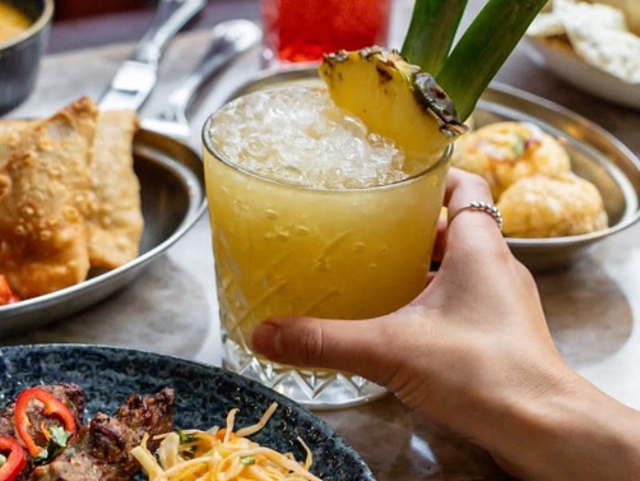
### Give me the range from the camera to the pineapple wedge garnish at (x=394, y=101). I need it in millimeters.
555 mm

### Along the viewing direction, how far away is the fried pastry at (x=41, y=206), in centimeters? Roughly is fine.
65 cm

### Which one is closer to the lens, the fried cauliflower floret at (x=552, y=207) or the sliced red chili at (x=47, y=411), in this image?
the sliced red chili

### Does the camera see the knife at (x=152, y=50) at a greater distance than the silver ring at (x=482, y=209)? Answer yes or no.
yes

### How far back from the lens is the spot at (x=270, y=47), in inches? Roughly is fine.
34 in

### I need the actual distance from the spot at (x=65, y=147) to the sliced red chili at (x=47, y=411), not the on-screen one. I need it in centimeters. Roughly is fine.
15 cm

